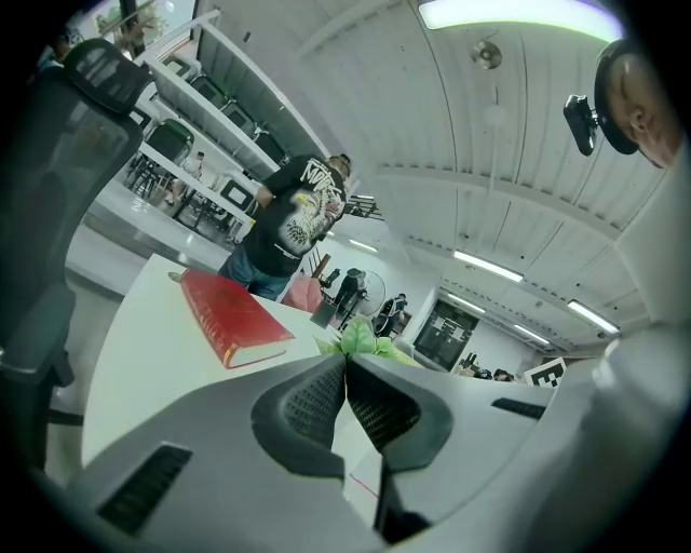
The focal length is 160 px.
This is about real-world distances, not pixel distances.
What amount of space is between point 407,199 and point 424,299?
2835 millimetres

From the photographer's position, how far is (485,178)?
1.437m

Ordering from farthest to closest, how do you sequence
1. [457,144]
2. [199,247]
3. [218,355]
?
[457,144]
[199,247]
[218,355]

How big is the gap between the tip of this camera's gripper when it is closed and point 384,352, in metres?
0.215

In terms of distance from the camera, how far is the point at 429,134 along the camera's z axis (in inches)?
57.29

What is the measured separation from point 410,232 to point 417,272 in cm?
136.3

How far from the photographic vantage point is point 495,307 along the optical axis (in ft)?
12.809

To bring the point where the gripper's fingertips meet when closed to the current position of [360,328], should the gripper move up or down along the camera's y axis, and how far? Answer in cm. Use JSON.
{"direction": "down", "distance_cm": 3.7}

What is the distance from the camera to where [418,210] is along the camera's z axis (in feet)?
9.579

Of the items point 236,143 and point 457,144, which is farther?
point 457,144

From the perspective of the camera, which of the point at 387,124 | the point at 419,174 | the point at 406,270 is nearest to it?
the point at 387,124

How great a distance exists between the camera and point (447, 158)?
5.250 ft

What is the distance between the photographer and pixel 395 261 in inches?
199.34

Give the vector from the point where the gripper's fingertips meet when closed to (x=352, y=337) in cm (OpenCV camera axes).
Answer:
(0.5, 4.9, 13.9)

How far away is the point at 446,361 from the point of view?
4768 mm

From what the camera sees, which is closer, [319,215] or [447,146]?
[319,215]

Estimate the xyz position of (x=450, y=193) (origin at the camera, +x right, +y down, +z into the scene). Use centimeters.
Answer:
(158.7, -118.7, 206.3)

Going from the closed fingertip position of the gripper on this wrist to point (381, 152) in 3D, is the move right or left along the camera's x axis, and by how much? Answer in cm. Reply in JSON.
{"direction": "right", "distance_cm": 55.7}

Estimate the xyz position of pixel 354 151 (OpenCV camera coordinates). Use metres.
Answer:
(0.151, -1.816, 2.121)

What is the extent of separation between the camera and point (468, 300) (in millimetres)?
4344

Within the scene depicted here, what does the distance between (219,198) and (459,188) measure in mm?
2509

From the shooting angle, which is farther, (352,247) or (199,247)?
(352,247)

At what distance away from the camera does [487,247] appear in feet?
8.070

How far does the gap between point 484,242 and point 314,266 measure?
4802 millimetres

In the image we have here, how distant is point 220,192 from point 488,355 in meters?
7.396

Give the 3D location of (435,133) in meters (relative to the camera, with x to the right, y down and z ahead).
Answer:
(1.044, -1.606, 1.393)

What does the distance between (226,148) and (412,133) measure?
6.756 feet
